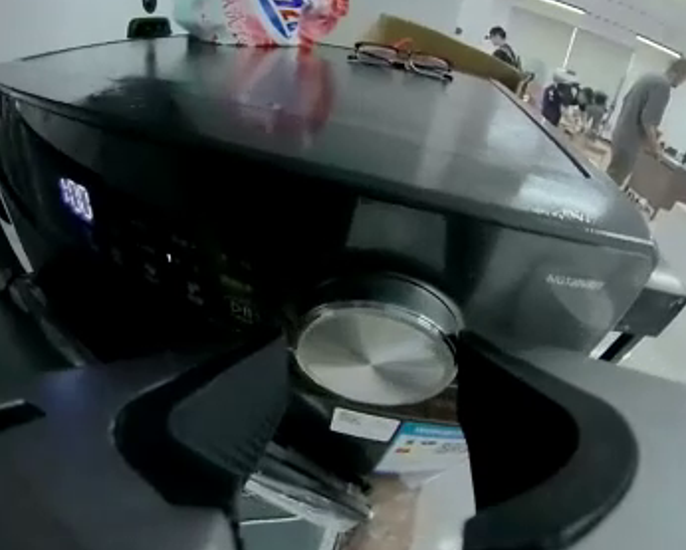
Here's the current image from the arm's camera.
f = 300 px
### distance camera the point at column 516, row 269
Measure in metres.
0.101

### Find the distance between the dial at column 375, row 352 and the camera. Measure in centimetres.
11.4

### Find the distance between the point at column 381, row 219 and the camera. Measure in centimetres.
10.0

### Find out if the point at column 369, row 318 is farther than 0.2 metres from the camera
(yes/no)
No.

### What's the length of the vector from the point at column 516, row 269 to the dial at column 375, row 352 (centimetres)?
6.0

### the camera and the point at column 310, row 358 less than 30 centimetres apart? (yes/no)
Yes.

